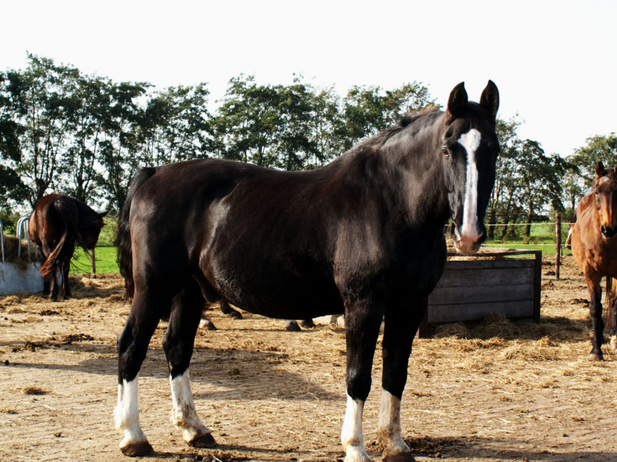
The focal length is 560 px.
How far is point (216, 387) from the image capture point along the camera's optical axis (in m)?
5.00

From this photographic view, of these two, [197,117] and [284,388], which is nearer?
[284,388]

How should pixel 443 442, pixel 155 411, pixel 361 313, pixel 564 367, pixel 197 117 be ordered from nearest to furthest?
1. pixel 361 313
2. pixel 443 442
3. pixel 155 411
4. pixel 564 367
5. pixel 197 117

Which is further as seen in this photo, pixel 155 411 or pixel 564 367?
pixel 564 367

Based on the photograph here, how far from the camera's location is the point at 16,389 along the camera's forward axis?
4817mm

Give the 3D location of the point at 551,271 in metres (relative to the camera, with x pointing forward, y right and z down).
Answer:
(16.54, 7.27, 1.20)

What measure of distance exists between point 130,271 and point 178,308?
603 mm

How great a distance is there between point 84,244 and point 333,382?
922 cm

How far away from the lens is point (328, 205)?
3.26 meters

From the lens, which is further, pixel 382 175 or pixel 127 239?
pixel 127 239

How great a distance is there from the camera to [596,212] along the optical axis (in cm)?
662

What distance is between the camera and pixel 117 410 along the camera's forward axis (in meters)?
3.53

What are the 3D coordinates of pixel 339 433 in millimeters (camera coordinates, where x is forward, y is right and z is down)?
(3757, 206, 1359)

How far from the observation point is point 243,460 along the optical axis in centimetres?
325

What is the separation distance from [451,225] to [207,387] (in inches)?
114

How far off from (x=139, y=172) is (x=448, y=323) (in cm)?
501

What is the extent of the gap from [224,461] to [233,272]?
1084 mm

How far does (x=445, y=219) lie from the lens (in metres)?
3.08

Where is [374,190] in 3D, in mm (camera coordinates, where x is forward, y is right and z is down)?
(3180, 377, -233)

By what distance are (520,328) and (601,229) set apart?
6.78 ft

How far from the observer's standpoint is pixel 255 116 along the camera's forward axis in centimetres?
3519

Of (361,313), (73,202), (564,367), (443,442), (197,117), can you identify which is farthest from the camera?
(197,117)

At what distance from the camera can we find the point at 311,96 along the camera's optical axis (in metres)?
37.8
